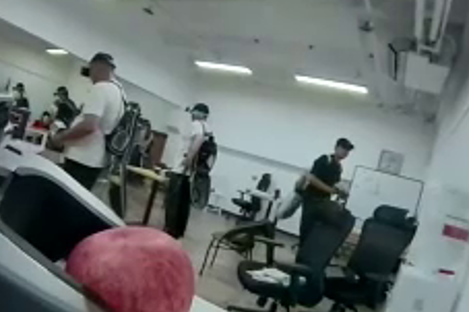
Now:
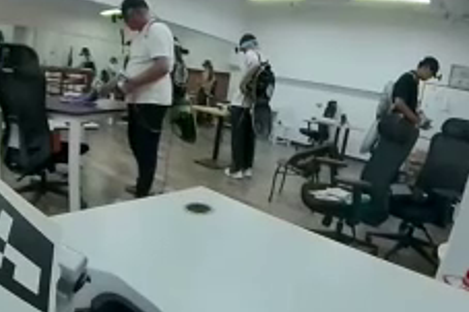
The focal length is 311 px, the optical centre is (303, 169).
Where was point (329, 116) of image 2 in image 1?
[263, 189]
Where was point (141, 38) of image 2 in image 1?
[86, 90]
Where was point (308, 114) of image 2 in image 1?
[242, 185]
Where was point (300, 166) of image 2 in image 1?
[235, 241]
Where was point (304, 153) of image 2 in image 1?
[240, 229]
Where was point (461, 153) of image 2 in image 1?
[391, 238]
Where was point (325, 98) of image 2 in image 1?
[260, 170]
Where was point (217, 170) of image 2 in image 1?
hidden
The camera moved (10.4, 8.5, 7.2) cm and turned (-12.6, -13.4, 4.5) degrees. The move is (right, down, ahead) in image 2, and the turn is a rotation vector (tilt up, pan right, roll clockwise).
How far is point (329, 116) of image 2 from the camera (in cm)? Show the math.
Match in image 1: (263, 189)
Lens distortion: small
Corrected for the turn = (263, 189) rotated by (12.6, 13.4, -4.5) degrees = (335, 120)
Parallax in x = 335 − 329 = 6 px, too small to triangulate
Estimated depth ≈ 495.0 cm
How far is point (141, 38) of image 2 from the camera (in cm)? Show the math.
Match in image 1: (86, 90)
Lens distortion: too large to triangulate
Estimated depth ≈ 212.4 cm
